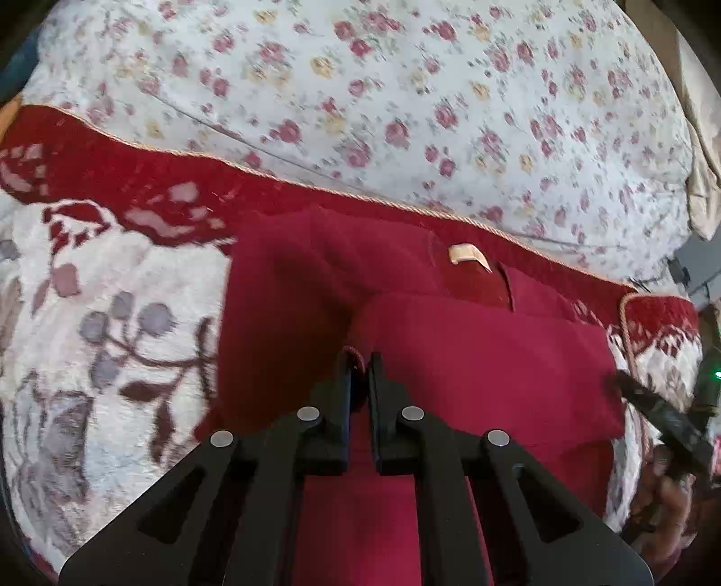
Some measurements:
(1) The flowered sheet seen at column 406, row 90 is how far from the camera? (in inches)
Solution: It's about 8.8 inches away.
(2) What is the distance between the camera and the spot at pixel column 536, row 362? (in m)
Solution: Its depth is about 0.179 metres.
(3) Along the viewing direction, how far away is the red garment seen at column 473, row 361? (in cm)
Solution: Looks like 15.9 centimetres.
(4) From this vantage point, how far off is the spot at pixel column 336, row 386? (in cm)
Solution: 9.1 centimetres, roughly.
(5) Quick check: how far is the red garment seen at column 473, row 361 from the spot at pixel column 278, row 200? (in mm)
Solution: They're about 217 millimetres apart.
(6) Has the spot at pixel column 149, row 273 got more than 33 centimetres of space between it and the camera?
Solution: no
